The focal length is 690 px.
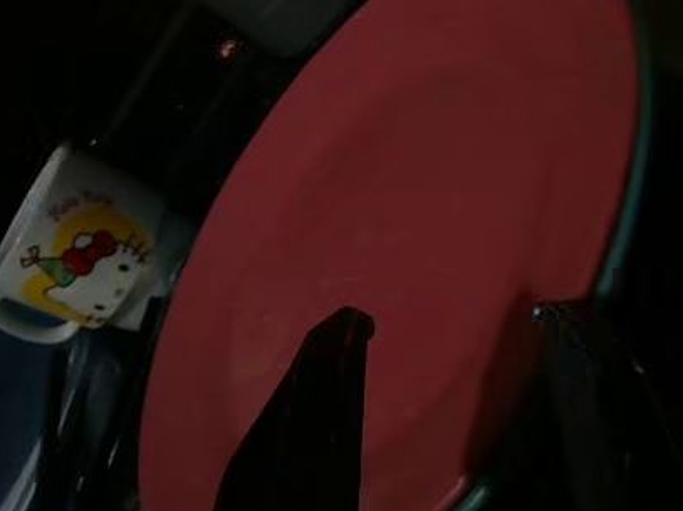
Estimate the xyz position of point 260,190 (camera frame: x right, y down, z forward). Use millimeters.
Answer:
(-34, -28, 299)

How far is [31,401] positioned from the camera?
1.339 ft

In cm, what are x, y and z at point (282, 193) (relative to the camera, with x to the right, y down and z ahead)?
(-2.4, -2.6, 29.2)

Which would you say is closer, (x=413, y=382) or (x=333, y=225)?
(x=413, y=382)

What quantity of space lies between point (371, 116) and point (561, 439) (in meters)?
0.191

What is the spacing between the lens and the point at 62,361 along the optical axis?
415mm

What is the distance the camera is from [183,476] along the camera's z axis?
233 millimetres

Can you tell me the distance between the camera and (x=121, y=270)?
355 mm

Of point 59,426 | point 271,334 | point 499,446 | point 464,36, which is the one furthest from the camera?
point 59,426

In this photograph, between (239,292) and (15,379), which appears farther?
(15,379)

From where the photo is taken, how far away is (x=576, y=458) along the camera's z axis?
8.2 cm

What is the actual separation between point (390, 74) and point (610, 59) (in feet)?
0.414

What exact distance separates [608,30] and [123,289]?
0.923ft

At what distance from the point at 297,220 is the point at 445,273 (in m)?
0.105

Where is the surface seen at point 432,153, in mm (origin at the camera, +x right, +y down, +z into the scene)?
(29, -33, 219)

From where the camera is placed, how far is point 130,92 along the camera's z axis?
0.485m

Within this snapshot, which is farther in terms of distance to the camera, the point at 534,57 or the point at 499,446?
the point at 534,57

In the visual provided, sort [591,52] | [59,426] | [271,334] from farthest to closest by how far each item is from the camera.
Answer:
[59,426], [271,334], [591,52]

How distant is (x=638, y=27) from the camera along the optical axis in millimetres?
133

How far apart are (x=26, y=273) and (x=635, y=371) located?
1.062 feet

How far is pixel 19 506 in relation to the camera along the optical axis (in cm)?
38.7

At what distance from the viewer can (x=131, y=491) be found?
0.912 ft

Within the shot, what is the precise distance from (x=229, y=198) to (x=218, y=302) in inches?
1.95
